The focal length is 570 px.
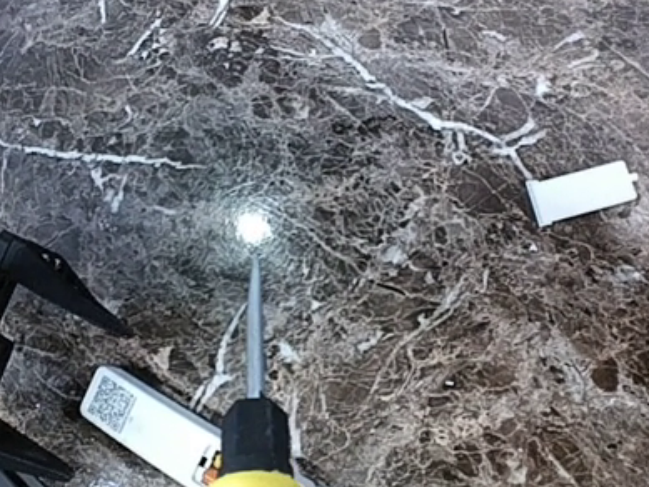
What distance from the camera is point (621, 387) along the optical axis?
267 mm

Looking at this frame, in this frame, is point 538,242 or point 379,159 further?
point 379,159

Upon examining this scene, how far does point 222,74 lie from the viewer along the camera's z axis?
0.383 metres

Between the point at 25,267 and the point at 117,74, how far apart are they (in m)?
0.207

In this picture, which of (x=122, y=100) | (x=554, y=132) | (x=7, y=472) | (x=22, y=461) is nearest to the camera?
(x=22, y=461)

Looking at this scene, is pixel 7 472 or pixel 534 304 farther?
pixel 7 472

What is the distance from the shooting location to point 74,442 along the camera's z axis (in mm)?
334

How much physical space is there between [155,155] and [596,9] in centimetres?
31.4

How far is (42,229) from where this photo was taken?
0.388 meters

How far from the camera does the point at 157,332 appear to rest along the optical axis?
0.341 metres

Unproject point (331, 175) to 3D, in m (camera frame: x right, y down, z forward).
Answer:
(0.004, -0.040, 0.341)

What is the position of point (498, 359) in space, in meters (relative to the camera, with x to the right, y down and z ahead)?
(0.092, 0.060, 0.288)

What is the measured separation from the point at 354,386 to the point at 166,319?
125mm

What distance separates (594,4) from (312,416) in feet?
1.027

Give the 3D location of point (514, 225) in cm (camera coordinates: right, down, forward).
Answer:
(10.5, -1.0, 30.5)

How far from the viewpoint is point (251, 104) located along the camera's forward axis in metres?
0.370

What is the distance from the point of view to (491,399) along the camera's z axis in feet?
0.930

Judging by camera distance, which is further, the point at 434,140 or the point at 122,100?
the point at 122,100

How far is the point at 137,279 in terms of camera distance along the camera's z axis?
35.5 centimetres

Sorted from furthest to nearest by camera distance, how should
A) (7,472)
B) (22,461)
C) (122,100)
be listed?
1. (122,100)
2. (7,472)
3. (22,461)

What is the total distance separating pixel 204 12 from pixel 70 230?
0.193 metres

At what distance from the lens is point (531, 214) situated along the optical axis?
30.5 cm

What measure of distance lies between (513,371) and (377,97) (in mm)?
180
